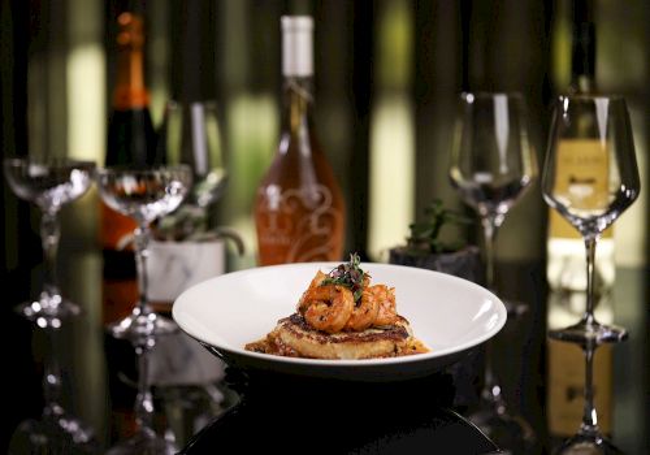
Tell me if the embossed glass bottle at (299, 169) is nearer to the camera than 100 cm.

Nope.

